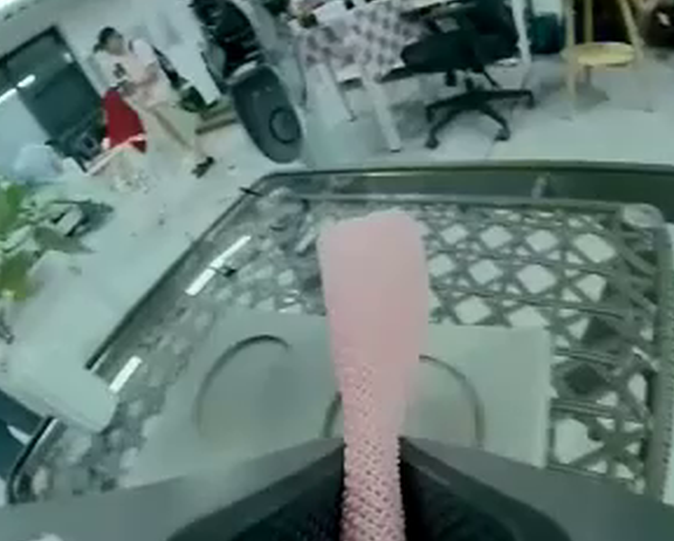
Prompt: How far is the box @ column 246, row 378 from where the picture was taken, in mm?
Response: about 238 mm

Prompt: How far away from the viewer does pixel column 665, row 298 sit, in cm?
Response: about 19 cm

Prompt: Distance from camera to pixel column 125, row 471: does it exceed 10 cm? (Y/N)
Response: Y

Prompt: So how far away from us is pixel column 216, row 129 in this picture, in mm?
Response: about 4541 mm

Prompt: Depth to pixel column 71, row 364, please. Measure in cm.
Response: about 33 cm

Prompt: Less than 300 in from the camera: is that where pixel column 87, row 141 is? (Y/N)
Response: Y

